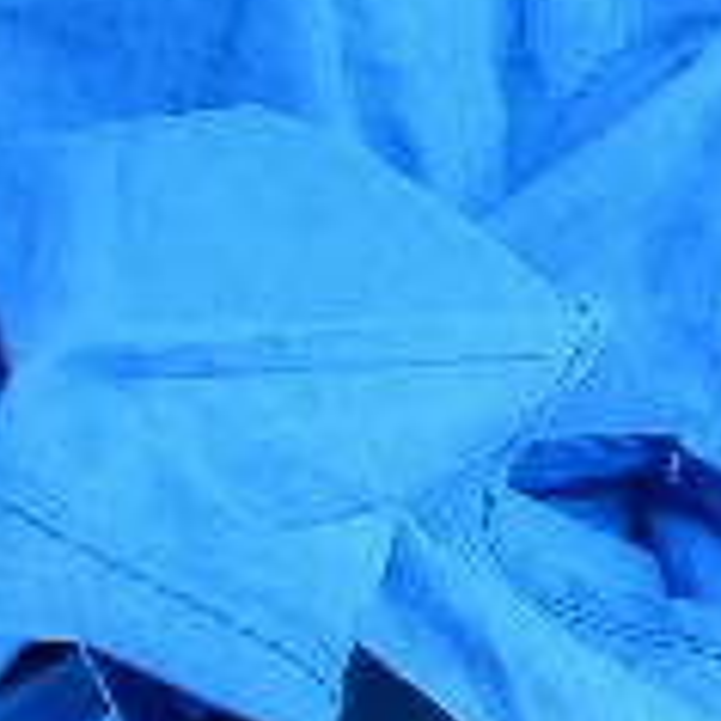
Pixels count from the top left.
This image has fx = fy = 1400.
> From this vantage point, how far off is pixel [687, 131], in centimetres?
29 cm
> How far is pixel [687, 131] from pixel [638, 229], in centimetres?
2 cm
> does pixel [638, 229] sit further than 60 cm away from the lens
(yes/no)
no
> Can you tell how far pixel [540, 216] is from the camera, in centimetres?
29 cm
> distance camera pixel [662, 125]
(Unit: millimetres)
292 mm
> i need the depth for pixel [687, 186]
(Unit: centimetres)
29 cm
